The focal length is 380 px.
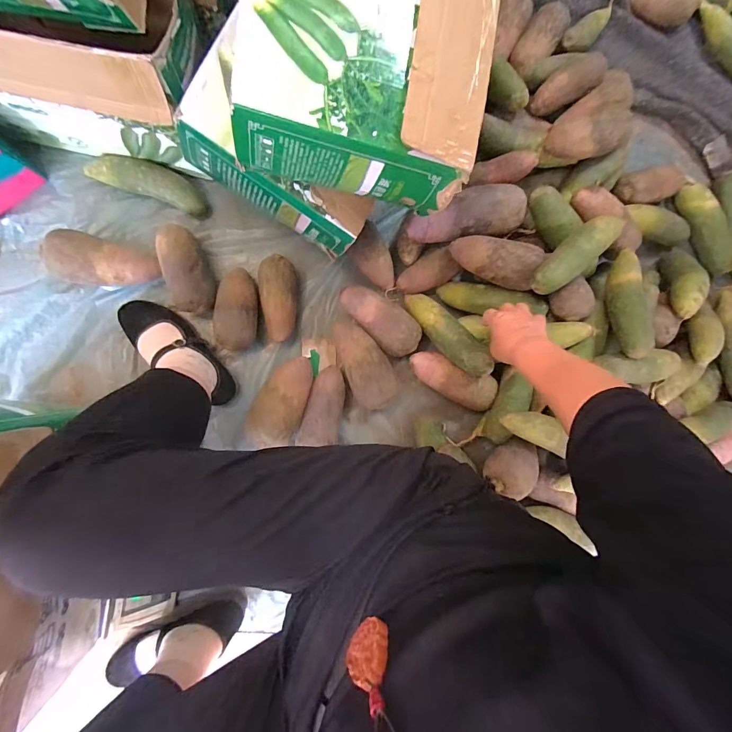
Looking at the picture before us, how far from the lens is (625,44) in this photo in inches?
30.73

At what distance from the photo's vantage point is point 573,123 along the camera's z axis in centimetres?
61.9

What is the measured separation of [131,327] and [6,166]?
301 mm

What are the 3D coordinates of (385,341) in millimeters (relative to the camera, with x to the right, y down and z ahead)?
(34, -44, 666)

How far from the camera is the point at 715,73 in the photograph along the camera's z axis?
0.789 m

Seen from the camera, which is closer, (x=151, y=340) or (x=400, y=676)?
(x=400, y=676)

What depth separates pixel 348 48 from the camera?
0.369m

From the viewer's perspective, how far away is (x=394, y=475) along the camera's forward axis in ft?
1.211

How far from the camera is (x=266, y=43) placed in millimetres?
351

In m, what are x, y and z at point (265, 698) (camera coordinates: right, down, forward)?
(-0.104, 0.345, 0.389)

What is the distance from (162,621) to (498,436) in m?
0.668

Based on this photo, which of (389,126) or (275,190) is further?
(275,190)

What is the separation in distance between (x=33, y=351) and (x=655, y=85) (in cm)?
132.2

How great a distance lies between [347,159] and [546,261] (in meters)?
0.356

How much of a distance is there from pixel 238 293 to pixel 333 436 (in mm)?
296

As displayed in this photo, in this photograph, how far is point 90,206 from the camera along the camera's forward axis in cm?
68.2

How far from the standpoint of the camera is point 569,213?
0.651 meters

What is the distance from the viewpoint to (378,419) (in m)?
0.722

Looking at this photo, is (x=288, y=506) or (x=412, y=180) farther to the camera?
(x=412, y=180)

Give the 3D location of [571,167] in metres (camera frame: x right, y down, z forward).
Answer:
(0.364, -0.352, 0.666)

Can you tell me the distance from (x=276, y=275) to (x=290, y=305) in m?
0.056

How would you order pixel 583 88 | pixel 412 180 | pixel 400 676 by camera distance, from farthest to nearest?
1. pixel 583 88
2. pixel 412 180
3. pixel 400 676

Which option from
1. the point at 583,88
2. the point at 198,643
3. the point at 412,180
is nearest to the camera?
the point at 412,180
